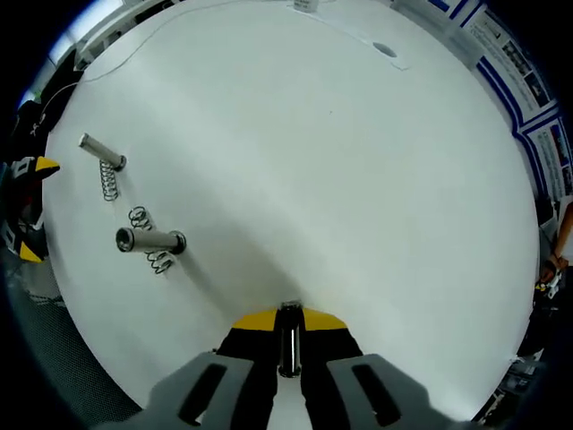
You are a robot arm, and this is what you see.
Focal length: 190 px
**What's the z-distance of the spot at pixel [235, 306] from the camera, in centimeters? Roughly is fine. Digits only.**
12

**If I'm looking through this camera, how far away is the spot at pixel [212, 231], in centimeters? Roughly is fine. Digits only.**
12

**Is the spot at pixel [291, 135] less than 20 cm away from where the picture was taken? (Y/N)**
Y

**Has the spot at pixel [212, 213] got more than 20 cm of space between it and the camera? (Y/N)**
N

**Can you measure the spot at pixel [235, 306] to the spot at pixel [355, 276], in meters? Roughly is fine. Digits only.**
0.09

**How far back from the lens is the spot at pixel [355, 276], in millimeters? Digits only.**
128

